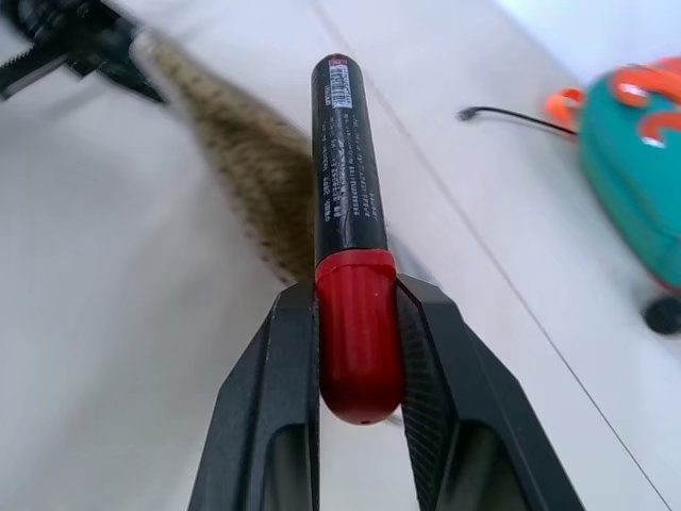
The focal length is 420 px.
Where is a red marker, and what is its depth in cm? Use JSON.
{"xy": [360, 351], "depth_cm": 8.2}
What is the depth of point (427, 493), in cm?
7.1
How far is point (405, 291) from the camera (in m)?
0.089
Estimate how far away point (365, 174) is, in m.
0.117
